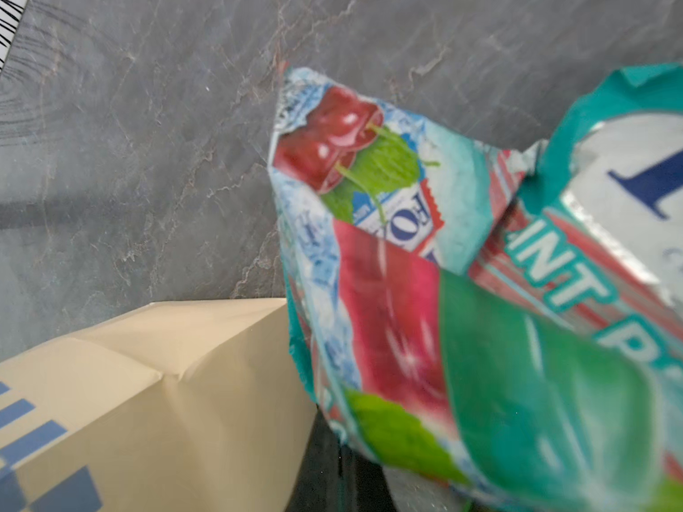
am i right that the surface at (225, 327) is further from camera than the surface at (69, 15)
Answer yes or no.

No

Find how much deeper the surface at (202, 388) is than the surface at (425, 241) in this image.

~0.042 metres

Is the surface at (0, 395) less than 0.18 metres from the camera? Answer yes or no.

Yes

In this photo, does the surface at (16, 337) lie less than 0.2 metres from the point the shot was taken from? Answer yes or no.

No

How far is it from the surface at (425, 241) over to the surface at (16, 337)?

~0.637 metres

